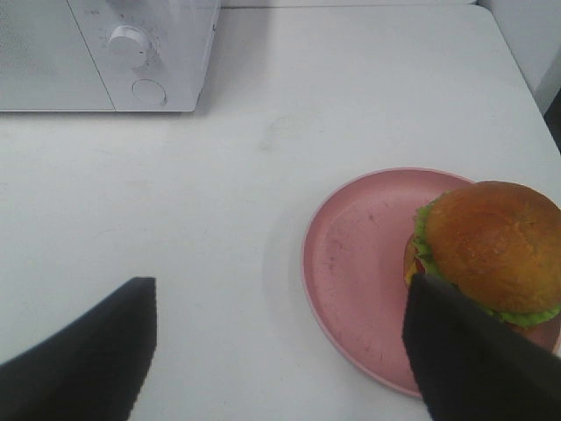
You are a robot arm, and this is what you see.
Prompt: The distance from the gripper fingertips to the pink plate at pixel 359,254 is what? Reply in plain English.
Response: About 29.0cm from the pink plate at pixel 359,254.

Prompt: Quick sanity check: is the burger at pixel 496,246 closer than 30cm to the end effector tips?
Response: Yes.

